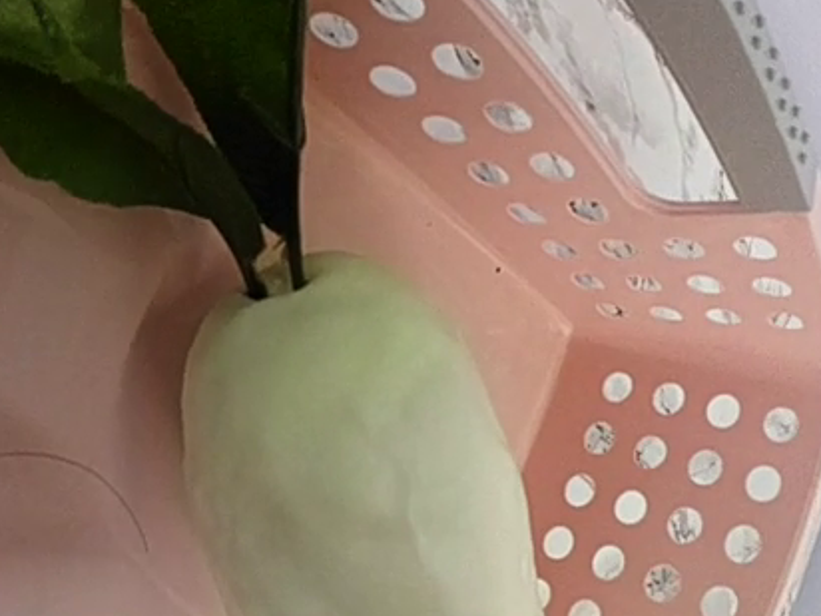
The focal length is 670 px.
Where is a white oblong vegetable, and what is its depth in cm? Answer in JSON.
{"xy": [351, 471], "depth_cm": 9.1}
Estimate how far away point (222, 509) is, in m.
0.098
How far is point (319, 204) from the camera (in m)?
0.131
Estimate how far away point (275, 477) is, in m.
0.093
